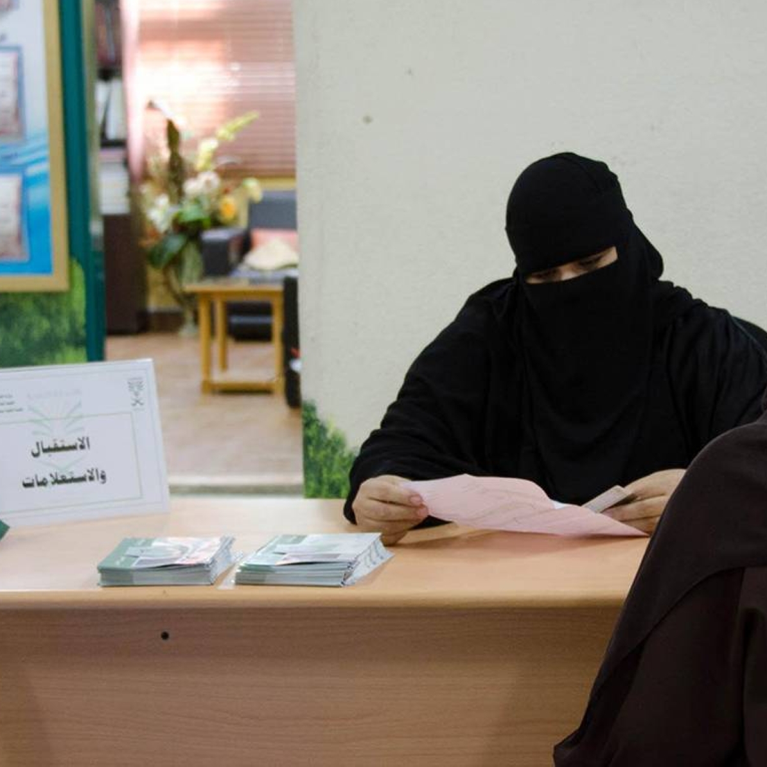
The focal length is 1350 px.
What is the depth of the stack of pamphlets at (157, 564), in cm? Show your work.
Edges: (100, 562), (234, 561)
Actual span ≈ 19.9 cm
Apparent span = √((234 - 100)² + (562 - 561)²) = 134 px
Distance = focal length · actual span / apparent span = 1350 · 19.9 / 134 = 200.5 cm
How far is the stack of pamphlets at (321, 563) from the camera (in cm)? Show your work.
Edges: (240, 560), (388, 559)
Actual span ≈ 21.9 cm
Apparent span = √((388 - 240)² + (560 - 559)²) = 148 px
Distance = focal length · actual span / apparent span = 1350 · 21.9 / 148 = 199.8 cm
